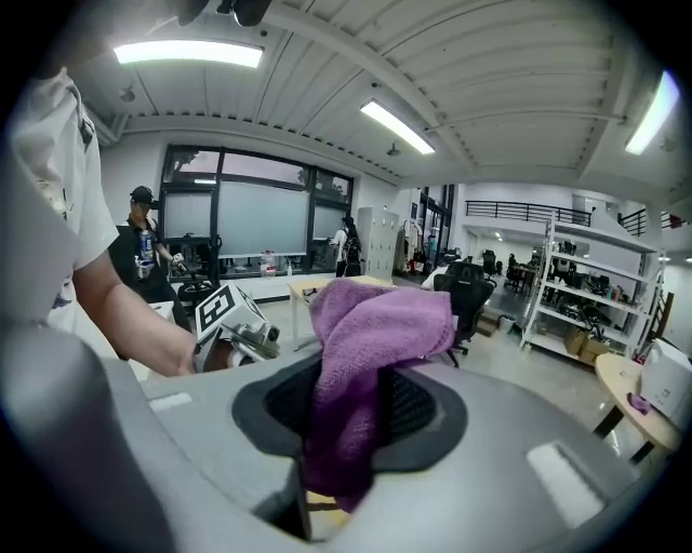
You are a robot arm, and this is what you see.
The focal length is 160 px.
The actual distance between pixel column 487, row 163 and pixel column 329, row 253 is close to 3.58 m.
Of pixel column 460, row 321 and pixel column 408, row 192, the one with the larger depth is pixel column 408, row 192.
From where the picture was taken, pixel column 455, row 215 is about 6.29 m away.
The camera's distance to pixel column 436, row 170 is greater than its distance to pixel column 487, row 163 by 0.84 m.
